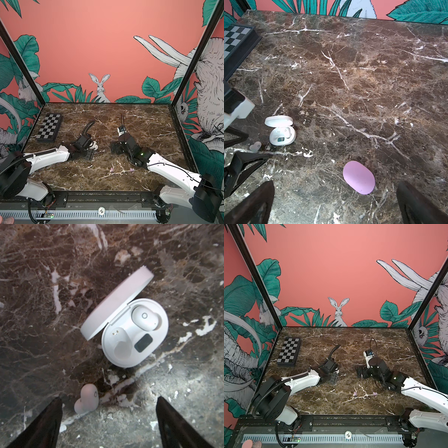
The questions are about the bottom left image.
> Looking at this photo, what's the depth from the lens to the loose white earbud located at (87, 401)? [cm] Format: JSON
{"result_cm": 10.8}
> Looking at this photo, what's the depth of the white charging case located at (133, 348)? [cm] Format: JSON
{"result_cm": 10.2}
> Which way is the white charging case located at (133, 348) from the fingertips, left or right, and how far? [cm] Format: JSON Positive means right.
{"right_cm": 2.2}
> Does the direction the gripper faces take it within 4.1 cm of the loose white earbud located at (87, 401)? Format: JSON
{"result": true}
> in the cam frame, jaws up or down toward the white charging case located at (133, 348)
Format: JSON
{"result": "up"}
